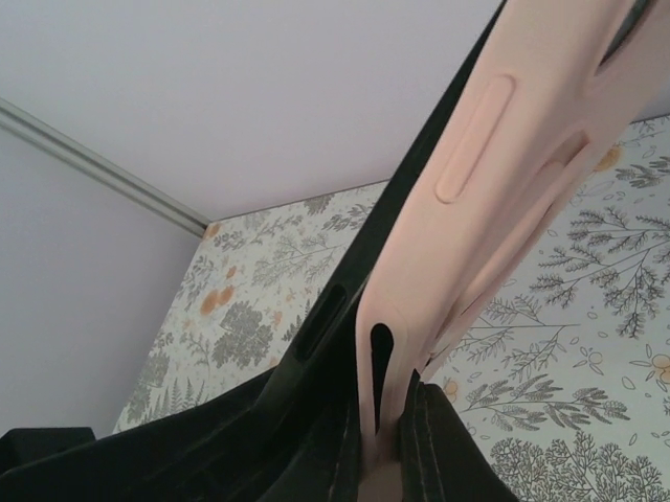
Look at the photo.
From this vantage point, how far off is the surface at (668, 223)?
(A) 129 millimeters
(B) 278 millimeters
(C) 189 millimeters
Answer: (B)
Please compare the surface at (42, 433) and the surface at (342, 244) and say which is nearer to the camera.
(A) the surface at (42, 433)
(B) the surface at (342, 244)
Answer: (A)
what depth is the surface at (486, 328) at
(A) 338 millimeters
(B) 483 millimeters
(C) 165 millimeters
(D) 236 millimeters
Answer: (A)
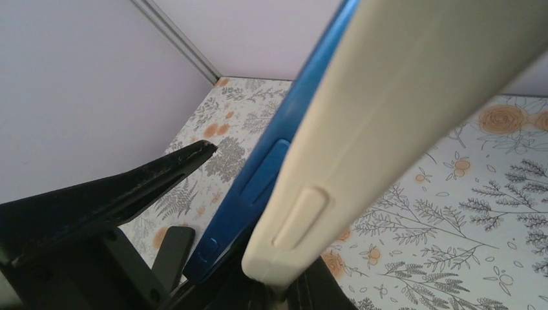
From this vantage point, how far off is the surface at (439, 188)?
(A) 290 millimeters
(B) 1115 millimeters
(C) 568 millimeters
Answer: (A)
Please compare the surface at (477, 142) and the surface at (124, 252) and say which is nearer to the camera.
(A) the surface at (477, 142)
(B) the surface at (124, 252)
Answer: (B)
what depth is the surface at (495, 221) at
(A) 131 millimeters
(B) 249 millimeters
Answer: (B)
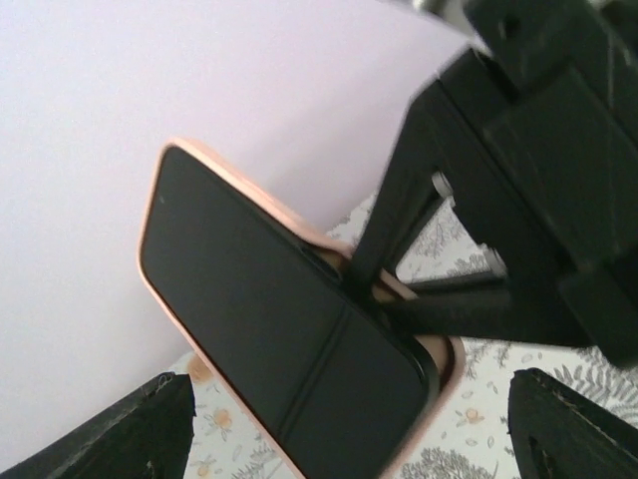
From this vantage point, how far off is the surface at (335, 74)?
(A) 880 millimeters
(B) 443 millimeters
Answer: (B)
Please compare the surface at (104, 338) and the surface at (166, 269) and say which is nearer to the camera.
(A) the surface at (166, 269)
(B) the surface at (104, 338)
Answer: (A)
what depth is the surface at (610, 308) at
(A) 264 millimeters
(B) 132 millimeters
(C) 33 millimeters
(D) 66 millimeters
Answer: (D)
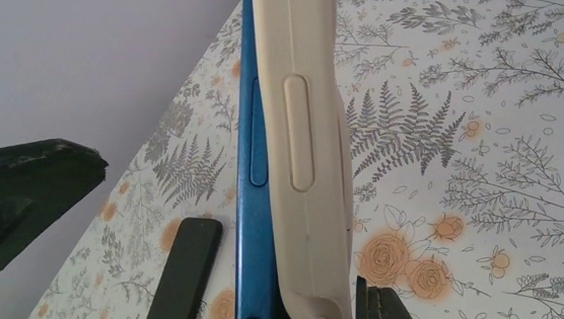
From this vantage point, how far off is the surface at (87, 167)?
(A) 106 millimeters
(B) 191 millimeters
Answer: (A)
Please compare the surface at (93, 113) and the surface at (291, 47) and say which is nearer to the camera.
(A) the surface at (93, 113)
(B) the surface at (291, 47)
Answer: (B)
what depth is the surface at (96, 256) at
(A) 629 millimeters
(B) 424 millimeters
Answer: (A)
